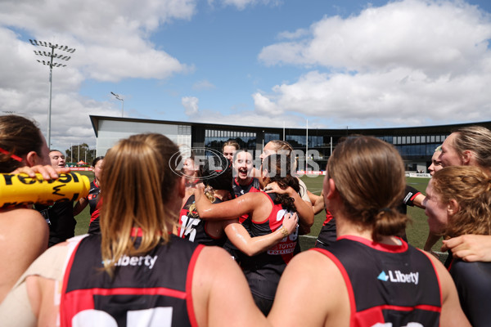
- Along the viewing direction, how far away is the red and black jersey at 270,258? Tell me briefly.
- 1906 mm or so.
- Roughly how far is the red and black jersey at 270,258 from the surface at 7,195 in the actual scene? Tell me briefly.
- About 1289 mm, straight-line.
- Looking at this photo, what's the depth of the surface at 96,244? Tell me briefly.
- Looks like 1057 mm.
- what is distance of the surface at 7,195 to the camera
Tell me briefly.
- 1115 mm from the camera.
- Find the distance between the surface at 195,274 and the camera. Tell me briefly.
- Estimated at 1006 mm.
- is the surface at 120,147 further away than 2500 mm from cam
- No
